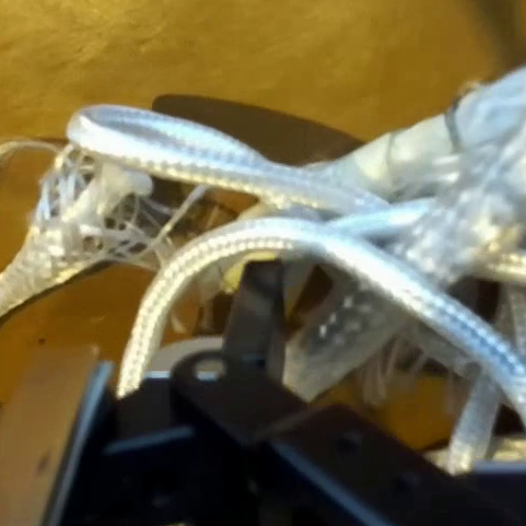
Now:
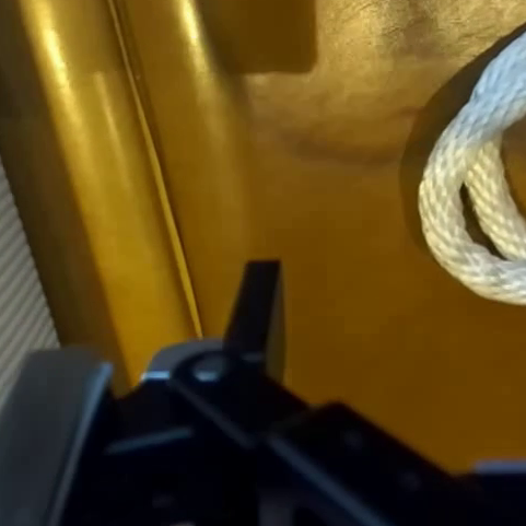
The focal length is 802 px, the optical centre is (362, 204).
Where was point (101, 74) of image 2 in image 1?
out of view
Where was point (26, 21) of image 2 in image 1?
out of view
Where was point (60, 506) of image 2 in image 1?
on the gripper
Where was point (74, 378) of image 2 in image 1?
on the gripper
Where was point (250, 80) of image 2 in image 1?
out of view
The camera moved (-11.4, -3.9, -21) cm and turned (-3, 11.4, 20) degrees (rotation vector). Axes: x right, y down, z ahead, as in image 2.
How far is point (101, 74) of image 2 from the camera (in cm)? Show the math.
Match in image 1: out of view, so can't triangulate
Depth by eye ~ 33.3 cm
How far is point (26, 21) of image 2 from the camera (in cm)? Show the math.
Match in image 1: out of view, so can't triangulate
Depth by eye ~ 32.3 cm
